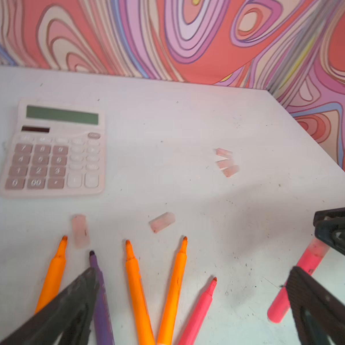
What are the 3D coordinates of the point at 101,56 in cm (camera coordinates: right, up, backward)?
(-17.1, 26.9, -49.6)

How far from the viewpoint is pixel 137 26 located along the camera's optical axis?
475 millimetres

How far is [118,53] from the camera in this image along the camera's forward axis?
50.4 centimetres

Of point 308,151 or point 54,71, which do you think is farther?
point 308,151

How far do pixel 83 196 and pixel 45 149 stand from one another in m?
0.08

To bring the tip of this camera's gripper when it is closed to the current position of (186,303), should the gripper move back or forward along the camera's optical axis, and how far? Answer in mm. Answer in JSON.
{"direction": "forward", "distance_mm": 154}

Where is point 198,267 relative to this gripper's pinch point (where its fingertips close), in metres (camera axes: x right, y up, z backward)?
(0.030, -0.079, -0.182)

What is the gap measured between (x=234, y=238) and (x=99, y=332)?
21.8 centimetres

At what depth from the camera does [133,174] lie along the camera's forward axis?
342 mm

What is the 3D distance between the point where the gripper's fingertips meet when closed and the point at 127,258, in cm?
18.2

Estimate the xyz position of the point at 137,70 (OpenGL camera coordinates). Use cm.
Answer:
(-9.4, 26.7, -55.2)

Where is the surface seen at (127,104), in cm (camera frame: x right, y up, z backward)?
(-10.0, 14.3, -44.8)

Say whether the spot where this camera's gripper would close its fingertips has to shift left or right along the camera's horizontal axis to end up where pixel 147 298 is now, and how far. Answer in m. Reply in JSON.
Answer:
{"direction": "left", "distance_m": 0.038}

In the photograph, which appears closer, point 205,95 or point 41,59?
point 41,59

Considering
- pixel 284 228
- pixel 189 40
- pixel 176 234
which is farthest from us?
pixel 189 40

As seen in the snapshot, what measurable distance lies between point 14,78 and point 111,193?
0.30 metres

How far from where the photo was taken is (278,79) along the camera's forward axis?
76.5cm

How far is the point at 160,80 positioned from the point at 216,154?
0.32 m

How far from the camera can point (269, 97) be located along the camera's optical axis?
715 millimetres

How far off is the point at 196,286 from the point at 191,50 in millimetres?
567

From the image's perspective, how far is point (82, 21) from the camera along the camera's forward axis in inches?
17.08

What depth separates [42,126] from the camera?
0.32 metres

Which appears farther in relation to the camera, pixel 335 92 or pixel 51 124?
pixel 335 92

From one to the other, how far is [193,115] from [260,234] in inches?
12.21

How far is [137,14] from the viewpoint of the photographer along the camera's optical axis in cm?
45.7

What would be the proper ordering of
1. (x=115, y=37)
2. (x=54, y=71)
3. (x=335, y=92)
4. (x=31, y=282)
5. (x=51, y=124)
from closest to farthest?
(x=31, y=282), (x=51, y=124), (x=54, y=71), (x=115, y=37), (x=335, y=92)

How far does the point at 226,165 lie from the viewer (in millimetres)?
418
